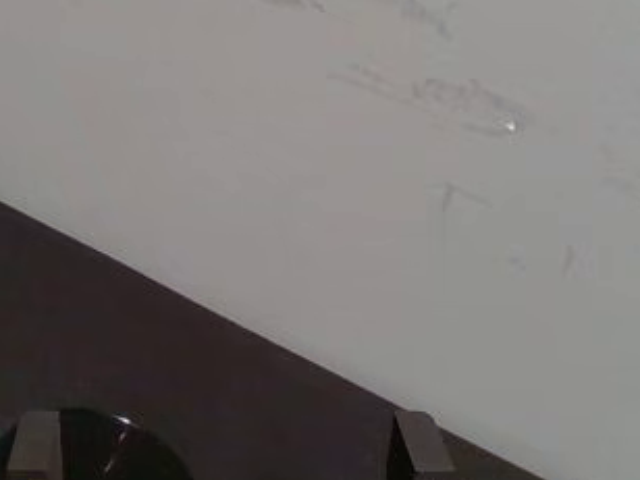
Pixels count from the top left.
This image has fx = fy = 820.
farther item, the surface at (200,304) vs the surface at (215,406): The surface at (200,304).
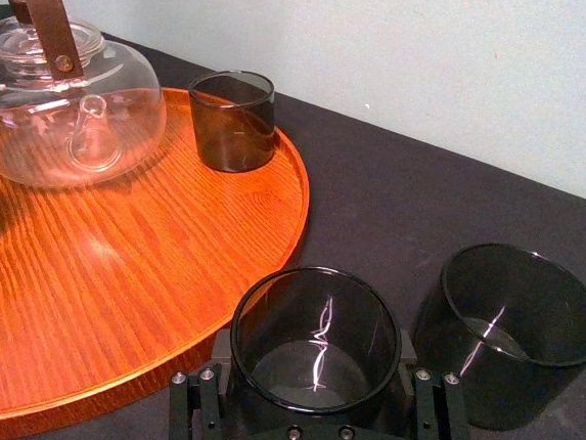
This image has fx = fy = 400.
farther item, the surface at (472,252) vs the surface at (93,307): The surface at (93,307).
